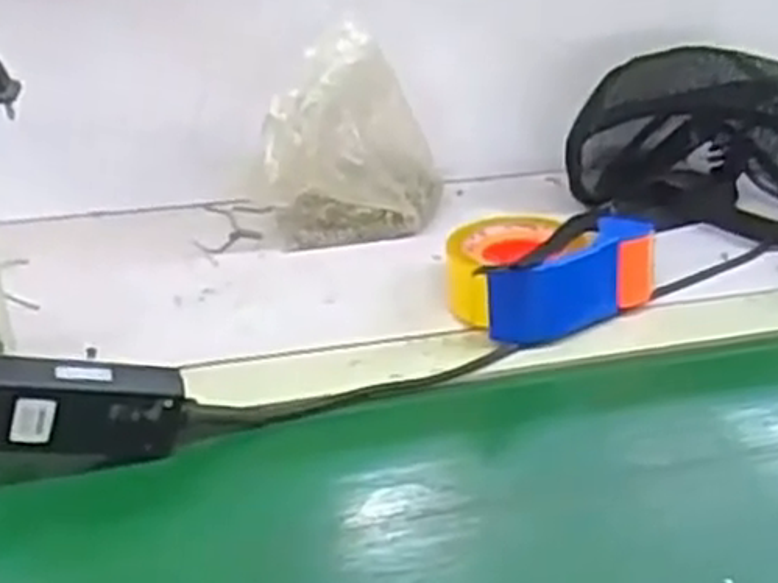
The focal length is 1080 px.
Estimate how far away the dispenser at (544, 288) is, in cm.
83.1
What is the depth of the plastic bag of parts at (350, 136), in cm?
87.2
